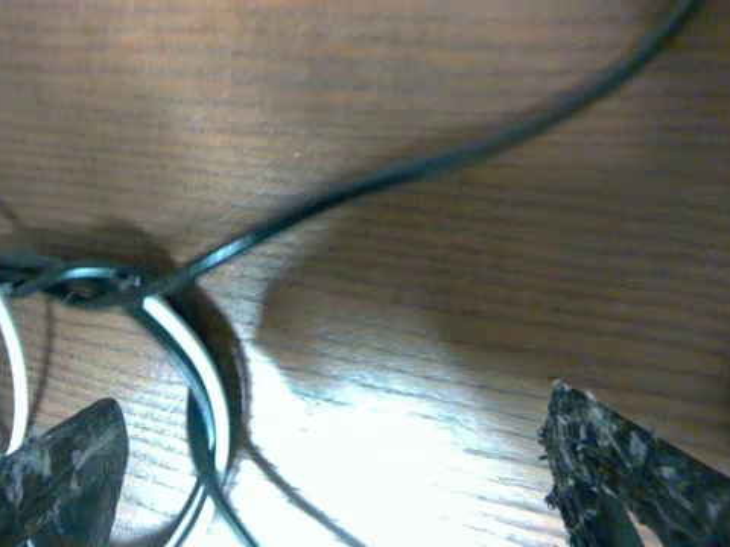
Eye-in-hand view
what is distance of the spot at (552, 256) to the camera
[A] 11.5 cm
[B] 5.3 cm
A
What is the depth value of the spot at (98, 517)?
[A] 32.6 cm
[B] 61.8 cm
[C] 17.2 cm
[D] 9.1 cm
D
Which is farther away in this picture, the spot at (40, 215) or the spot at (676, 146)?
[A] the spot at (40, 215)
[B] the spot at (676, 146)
A
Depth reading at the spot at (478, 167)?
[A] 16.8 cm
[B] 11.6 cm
B
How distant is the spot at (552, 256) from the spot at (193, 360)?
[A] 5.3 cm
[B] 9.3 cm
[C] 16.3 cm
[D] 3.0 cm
B
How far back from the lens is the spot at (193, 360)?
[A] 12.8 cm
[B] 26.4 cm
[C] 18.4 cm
A
